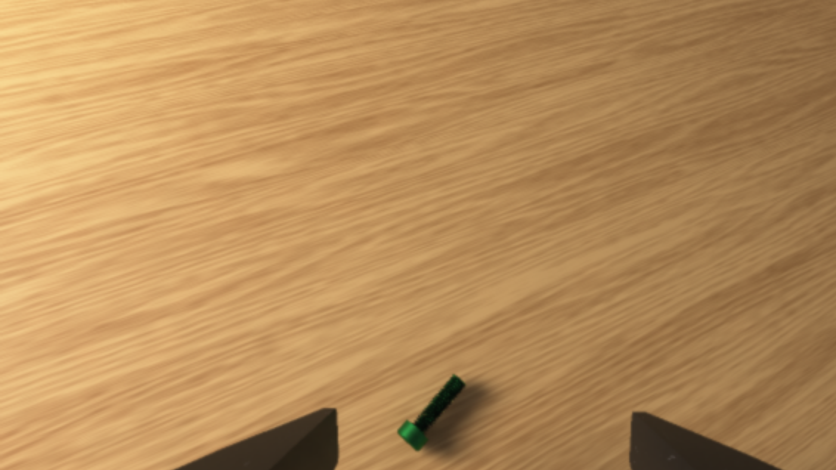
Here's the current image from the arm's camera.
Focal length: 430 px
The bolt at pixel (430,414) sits 0.054 meters from the gripper's fingertips.
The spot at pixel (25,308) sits 0.198 meters from the gripper's fingertips.
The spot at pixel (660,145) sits 0.216 meters from the gripper's fingertips.
